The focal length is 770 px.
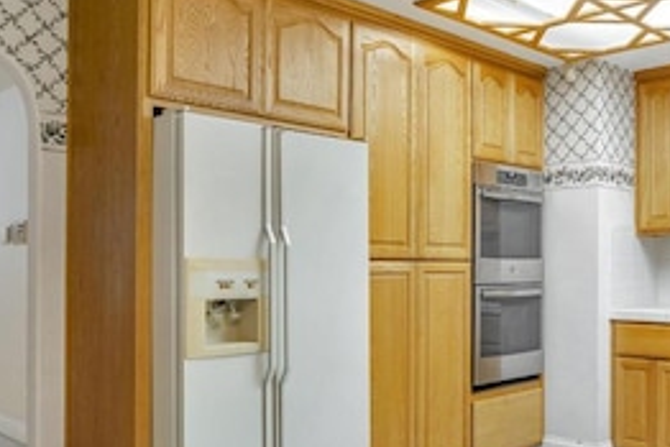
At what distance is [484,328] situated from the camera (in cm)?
416

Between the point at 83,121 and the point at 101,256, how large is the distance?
0.58m

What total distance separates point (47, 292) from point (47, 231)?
0.25 metres

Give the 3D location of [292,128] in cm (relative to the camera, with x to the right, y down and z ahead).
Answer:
(-16, -40, 336)

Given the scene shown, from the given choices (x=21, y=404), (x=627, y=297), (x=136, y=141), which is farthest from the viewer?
(x=21, y=404)

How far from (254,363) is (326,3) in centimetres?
161

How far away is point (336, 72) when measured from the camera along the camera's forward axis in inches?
140

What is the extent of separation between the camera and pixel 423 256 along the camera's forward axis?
12.7 ft

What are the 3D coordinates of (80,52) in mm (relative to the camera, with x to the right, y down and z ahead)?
(-1020, -701, 3379)

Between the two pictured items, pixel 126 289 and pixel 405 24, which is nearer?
pixel 126 289

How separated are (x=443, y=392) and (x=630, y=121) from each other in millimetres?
2028

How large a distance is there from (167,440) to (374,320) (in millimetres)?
1149

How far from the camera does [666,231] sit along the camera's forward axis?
441 cm

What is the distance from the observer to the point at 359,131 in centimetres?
363

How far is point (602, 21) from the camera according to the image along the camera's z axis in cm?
368

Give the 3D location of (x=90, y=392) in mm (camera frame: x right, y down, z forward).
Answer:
(-950, 676, 3225)

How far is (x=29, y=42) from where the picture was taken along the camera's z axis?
133 inches

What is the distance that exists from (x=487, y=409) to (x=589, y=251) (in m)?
1.09

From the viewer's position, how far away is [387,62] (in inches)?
149

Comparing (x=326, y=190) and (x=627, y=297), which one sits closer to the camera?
(x=326, y=190)

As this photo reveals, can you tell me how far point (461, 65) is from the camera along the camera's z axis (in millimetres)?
4154

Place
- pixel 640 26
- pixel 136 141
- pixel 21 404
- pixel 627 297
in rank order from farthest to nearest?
1. pixel 21 404
2. pixel 627 297
3. pixel 640 26
4. pixel 136 141
